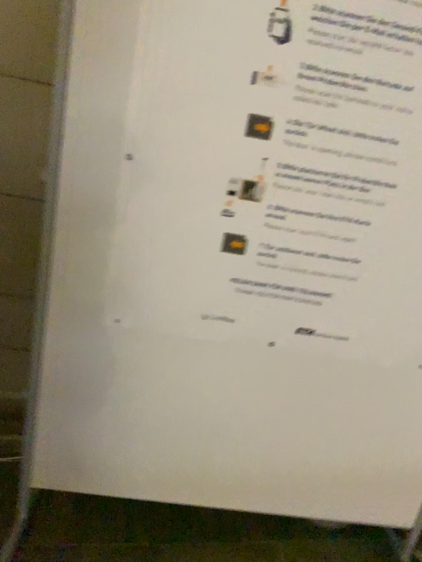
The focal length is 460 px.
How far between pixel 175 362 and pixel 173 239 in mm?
345

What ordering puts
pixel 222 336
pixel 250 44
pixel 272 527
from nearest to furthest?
pixel 250 44 < pixel 222 336 < pixel 272 527

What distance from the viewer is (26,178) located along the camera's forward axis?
5.43ft

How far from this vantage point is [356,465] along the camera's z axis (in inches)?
55.0

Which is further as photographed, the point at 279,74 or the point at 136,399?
the point at 136,399

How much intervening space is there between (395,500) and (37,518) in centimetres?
112

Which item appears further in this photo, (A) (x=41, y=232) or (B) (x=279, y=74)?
(A) (x=41, y=232)

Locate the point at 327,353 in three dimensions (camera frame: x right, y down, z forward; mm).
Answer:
(321, 216, 1272)

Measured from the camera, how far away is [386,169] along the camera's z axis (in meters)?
1.15

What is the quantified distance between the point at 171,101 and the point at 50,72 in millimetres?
720

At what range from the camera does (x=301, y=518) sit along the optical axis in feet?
5.21

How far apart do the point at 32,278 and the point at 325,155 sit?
1158 mm

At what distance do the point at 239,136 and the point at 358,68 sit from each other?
1.01 feet

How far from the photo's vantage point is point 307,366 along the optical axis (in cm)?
128

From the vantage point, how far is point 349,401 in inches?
52.3

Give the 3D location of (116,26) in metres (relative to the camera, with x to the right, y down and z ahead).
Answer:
(-0.21, -0.55, 1.02)

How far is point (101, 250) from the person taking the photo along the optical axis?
117 cm

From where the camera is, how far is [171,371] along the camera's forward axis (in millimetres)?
1272

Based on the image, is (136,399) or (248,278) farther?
(136,399)

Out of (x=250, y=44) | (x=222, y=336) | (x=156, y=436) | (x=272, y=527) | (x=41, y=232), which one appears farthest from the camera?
(x=272, y=527)

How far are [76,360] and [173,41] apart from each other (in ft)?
2.71

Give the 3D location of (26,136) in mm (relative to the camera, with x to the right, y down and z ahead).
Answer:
(-638, -482, 1612)

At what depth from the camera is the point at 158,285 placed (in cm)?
119
